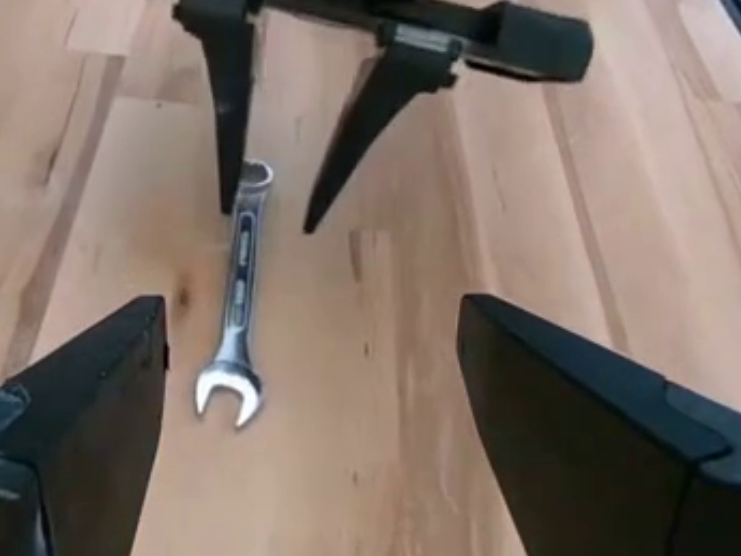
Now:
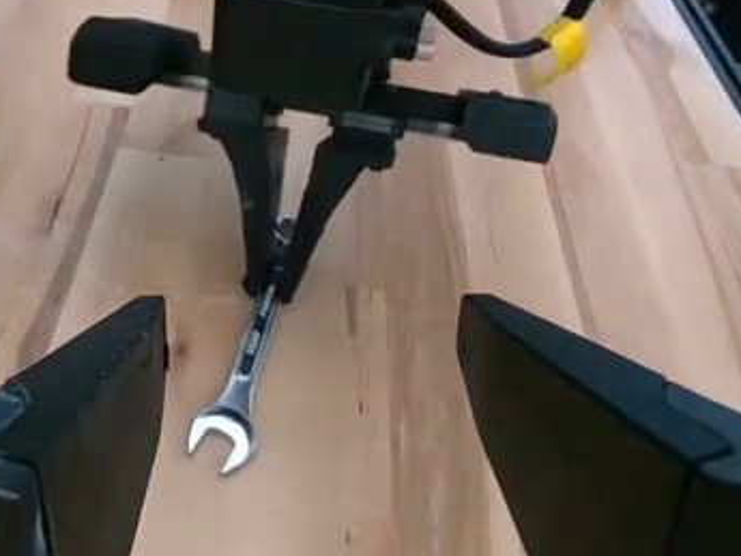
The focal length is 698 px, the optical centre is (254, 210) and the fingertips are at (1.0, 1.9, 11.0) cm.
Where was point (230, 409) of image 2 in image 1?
[236, 364]
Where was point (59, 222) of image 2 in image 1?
[55, 174]
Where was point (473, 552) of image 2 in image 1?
[481, 497]
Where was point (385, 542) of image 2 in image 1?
[393, 483]
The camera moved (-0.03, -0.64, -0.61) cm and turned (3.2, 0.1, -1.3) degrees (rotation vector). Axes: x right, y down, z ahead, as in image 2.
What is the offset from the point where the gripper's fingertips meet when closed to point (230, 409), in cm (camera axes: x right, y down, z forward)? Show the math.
Match in image 1: (236, 364)
Lens distortion: small, but there's too little parallax to triangulate reliably
Depth by eye: about 25.7 cm
Right of the camera = (x - centre x) * depth / focal length = (230 - 254) * 25.7 / 698 = -0.9 cm
Down from the camera = (y - centre y) * depth / focal length = (409 - 210) * 25.7 / 698 = 7.3 cm
From the fingertips = (right, down, depth) - fingertips = (-0.9, 7.3, 25.7) - (1.0, 1.9, 11.0) = (-1.9, 5.4, 14.7) cm
Would the fingertips close on that exact spot? no
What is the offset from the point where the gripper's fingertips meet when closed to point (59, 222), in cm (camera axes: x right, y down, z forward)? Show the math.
Match in image 1: (55, 174)
Lens distortion: small
Corrected for the turn = (55, 174) rotated by (-3.2, -0.1, 1.3) degrees = (54, 208)
Parallax in y = 208 - 222 = -14 px
Pixels from centre = 208 - 210 = -2 px
Depth = (focal length * move down - pixels from centre * move ahead) / parallax = (698 * (-0.64) - (-2) * (-0.61)) / (-14) = (-446.72 - 1.22) / (-14) = -447.94 / (-14) = 32.0 cm
Right of the camera = (x - centre x) * depth / focal length = (59 - 254) * 32.0 / 698 = -8.9 cm
Down from the camera = (y - centre y) * depth / focal length = (222 - 210) * 32.0 / 698 = 0.6 cm
From the fingertips = (right, down, depth) - fingertips = (-8.9, 0.6, 32.0) - (1.0, 1.9, 11.0) = (-9.9, -1.3, 21.0) cm
Would the fingertips close on that exact spot? no
